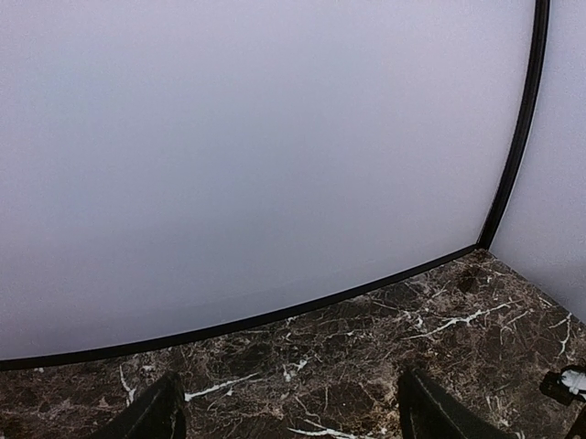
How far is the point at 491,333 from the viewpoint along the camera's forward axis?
0.444m

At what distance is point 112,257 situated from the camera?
342 mm

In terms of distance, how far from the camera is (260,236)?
427 mm

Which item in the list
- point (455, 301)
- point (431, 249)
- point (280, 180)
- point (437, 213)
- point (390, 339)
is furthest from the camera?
point (431, 249)

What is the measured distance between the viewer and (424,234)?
0.608 m

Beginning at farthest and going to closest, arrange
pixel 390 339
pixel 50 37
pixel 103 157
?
pixel 390 339 > pixel 103 157 > pixel 50 37

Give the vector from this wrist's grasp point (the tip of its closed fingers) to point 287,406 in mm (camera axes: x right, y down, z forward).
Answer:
(1, 171, 243)

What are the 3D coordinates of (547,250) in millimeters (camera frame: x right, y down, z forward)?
(650, 73, 589)

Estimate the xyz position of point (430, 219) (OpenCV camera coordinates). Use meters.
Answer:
(0.297, -0.004, 0.595)

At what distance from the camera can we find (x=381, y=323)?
18.47 inches

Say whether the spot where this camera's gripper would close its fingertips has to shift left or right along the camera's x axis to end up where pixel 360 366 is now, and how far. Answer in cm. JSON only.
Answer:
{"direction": "right", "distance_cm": 10.1}

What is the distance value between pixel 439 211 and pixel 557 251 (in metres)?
0.359

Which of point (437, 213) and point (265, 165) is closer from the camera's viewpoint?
point (265, 165)

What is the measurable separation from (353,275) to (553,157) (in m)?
0.571

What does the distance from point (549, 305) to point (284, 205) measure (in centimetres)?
62.5

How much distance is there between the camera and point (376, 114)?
16.43 inches

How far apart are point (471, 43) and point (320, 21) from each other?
32.1 cm

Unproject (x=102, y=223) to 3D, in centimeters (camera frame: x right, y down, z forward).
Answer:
(-21.0, 0.3, 31.9)

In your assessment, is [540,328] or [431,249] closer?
[540,328]

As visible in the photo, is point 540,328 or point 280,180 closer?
point 280,180

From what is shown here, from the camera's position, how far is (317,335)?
444 millimetres

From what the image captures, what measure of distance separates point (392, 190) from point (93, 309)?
19.32 inches

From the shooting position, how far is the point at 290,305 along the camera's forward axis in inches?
20.55

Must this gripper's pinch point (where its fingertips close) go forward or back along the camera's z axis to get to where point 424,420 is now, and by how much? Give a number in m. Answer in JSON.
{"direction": "back", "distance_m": 0.020}

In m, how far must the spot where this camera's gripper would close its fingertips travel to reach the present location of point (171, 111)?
0.295

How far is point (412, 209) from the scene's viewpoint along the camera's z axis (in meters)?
0.552

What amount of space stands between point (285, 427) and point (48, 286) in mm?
338
